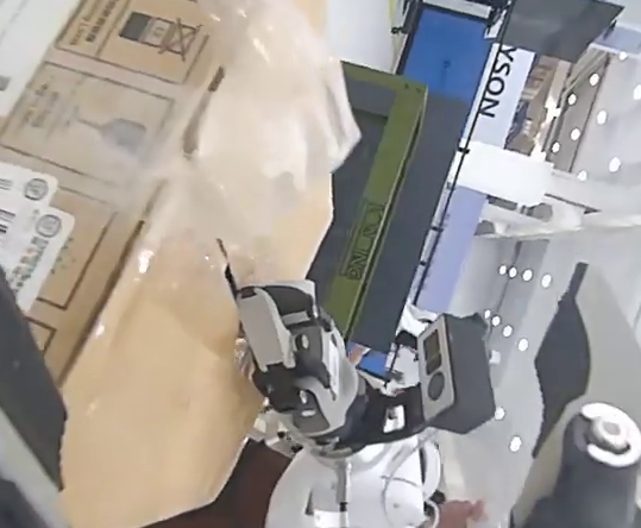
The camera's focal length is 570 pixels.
the surface at [458, 80] depth (metres) = 5.600
the surface at [344, 282] observed depth (metres) = 1.107
3D distance between the surface at [198, 396] and the surface at [22, 151] (metres) = 0.145
greater camera distance (the surface at [123, 5], the surface at [451, 112]) = surface at [451, 112]
the surface at [451, 112] / the surface at [428, 138] distance (metres) = 0.100
